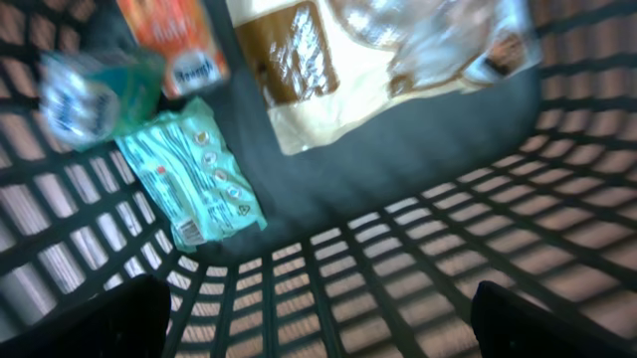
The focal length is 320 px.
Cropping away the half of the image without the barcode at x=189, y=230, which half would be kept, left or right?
left
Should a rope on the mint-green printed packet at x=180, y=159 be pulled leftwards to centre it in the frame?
no
